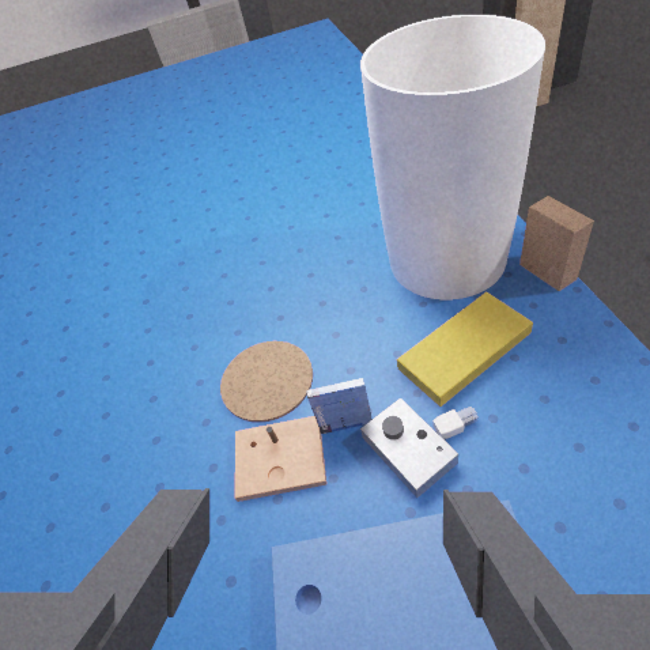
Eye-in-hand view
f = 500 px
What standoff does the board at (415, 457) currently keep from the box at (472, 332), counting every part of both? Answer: 2.5 cm
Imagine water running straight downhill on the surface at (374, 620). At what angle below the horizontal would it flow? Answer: 0 deg
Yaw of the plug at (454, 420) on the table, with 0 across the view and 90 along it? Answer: 20 deg
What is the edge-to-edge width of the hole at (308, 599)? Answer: 1.8 cm
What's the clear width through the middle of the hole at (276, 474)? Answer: 1.4 cm
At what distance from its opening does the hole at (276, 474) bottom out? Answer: 0.4 cm
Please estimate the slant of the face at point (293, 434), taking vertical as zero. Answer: 90 deg
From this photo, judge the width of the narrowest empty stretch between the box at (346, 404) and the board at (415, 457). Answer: 0.5 cm
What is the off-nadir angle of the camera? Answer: 41 deg
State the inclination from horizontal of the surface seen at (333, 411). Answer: 90 deg
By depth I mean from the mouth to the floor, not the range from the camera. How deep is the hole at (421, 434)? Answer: 0.9 cm
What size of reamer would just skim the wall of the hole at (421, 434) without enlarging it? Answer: 0.9 cm
